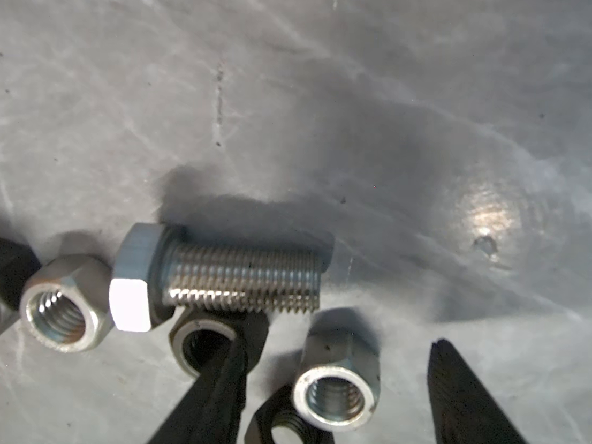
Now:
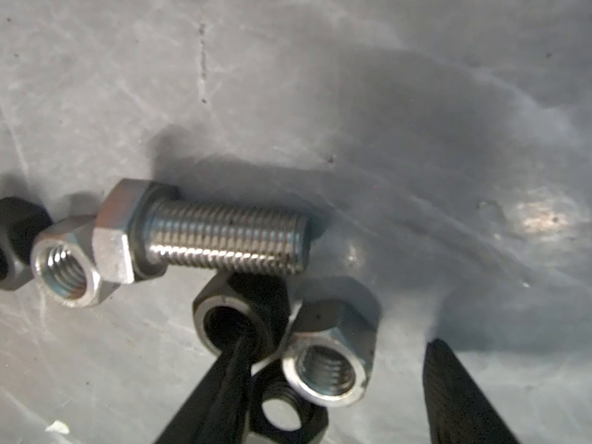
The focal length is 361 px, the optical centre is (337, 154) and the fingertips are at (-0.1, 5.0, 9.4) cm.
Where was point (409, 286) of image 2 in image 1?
[411, 314]
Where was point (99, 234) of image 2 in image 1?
[117, 283]
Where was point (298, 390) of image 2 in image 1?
[307, 418]
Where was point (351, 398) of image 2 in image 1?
[359, 422]
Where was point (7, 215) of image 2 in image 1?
out of view
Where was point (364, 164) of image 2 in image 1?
[375, 205]
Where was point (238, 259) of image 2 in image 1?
[257, 299]
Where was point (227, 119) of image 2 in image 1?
[241, 161]
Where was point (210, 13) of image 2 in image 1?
[229, 62]
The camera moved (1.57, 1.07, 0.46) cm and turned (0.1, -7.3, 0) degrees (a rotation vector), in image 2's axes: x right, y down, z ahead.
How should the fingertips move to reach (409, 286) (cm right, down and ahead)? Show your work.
Match in image 1: (411, 314)
Lens distortion: small
With the camera's turn undone = (411, 314) rotated by (-0.1, 7.3, 0) degrees = (461, 320)
Parallax in x = 461 - 409 = 52 px
Pixels from centre = 461 - 337 = 124 px
Depth = (focal length * move right - pixels from centre * move ahead) / parallax = (361 * 1.57 - 124 * 0.46) / 52 = (566.77 - 57.04) / 52 = 509.73 / 52 = 9.8 cm
Right of the camera: about 2.0 cm
Down from the camera: about 3.4 cm
From the fingertips = (right, down, depth) - fingertips = (2.0, 3.4, 9.8) - (-0.1, 5.0, 9.4) = (2.1, -1.6, 0.4) cm
Would closing now pinch that exact spot? maybe
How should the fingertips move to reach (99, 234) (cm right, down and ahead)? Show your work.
Match in image 1: (117, 283)
Lens distortion: small
With the camera's turn undone = (117, 283) rotated by (-0.1, 7.3, 0) degrees = (176, 275)
Parallax in x = 176 - 99 = 77 px
Pixels from centre = 176 - 337 = -161 px
Depth = (focal length * move right - pixels from centre * move ahead) / parallax = (361 * 1.57 - (-161) * 0.46) / 77 = (566.77 - (-74.06)) / 77 = 640.83 / 77 = 8.3 cm
Right of the camera = (x - centre x) * depth / focal length = (99 - 337) * 8.3 / 361 = -5.5 cm
Down from the camera = (y - centre y) * depth / focal length = (234 - 154) * 8.3 / 361 = 1.8 cm
From the fingertips = (right, down, depth) - fingertips = (-5.5, 1.8, 8.3) - (-0.1, 5.0, 9.4) = (-5.4, -3.2, -1.1) cm
Would closing now pinch that exact spot? no
